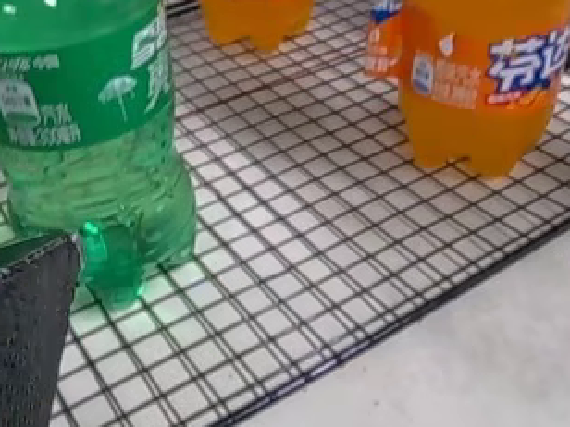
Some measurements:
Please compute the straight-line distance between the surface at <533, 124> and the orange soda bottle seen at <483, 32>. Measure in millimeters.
49mm.
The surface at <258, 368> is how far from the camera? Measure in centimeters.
23.5cm.
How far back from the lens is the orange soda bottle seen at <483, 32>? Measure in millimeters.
259mm.
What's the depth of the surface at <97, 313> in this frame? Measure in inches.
10.2in.
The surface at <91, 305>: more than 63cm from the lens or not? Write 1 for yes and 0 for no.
0
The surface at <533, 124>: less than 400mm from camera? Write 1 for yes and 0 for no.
1
